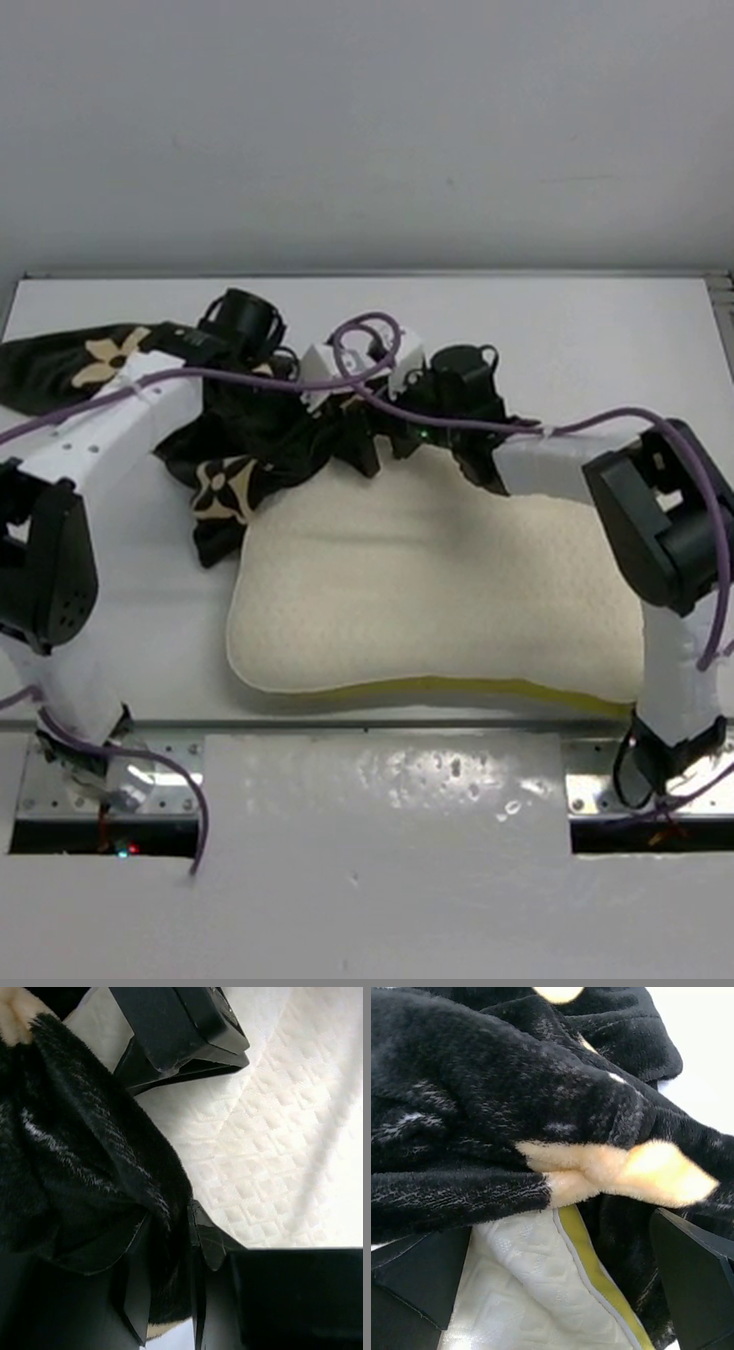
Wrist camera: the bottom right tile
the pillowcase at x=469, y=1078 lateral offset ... 3 centimeters to the left.
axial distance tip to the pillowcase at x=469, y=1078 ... 1 centimeter.
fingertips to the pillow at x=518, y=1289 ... 4 centimeters.
